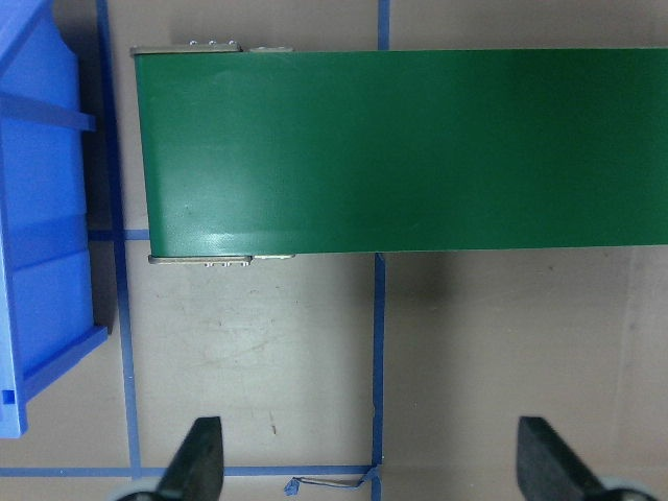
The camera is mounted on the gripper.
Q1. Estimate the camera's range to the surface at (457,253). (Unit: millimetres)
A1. 451mm

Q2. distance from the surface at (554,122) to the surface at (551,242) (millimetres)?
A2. 92mm

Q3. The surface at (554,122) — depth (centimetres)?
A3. 36.6cm

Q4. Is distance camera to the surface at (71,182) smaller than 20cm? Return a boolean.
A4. False

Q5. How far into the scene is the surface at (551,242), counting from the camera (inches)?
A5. 15.0in

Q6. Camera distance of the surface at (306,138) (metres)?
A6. 0.364m

